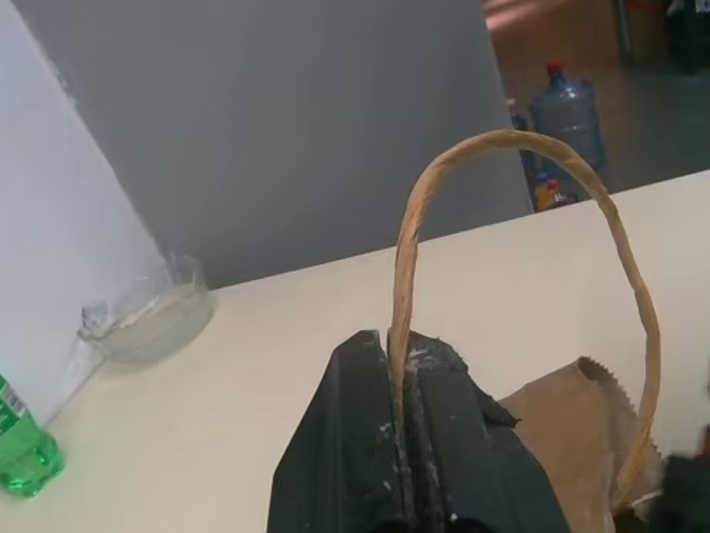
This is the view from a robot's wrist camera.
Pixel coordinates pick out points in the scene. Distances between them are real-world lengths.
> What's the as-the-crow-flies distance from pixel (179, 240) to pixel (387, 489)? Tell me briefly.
From pixel (179, 240) to pixel (387, 489) it is 82.9 centimeters.
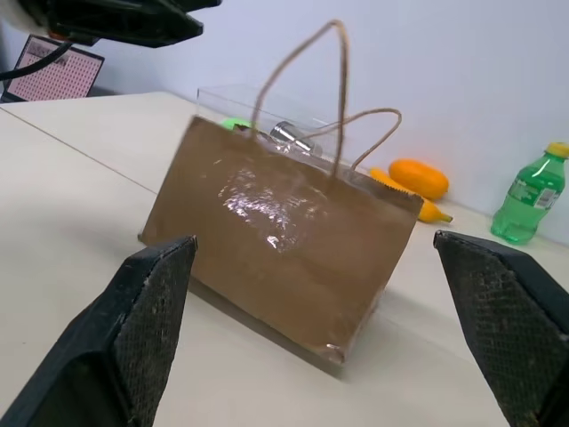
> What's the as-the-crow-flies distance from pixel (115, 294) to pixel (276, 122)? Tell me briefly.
From pixel (115, 294) to pixel (276, 122) it is 59.1 centimeters.
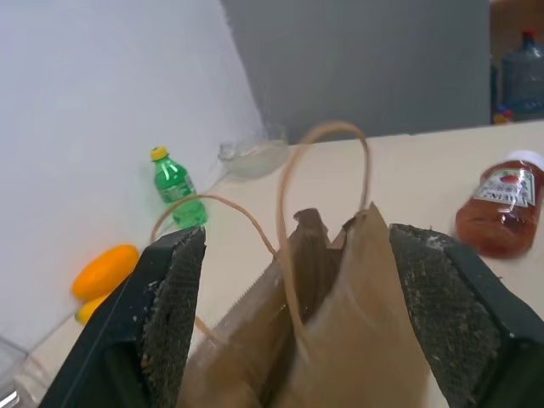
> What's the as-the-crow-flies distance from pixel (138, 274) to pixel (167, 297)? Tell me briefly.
From pixel (138, 274) to pixel (167, 297) it is 0.8 centimeters.
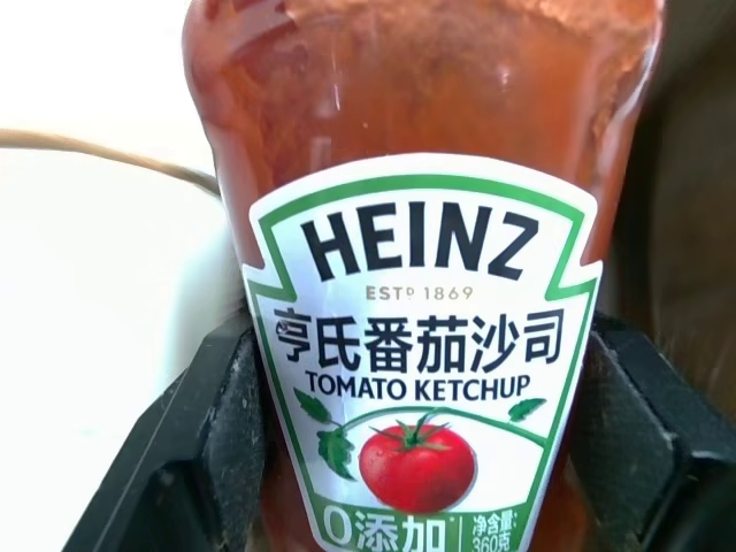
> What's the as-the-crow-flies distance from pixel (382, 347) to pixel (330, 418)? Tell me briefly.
From pixel (382, 347) to pixel (330, 418) it is 1.5 centimeters.
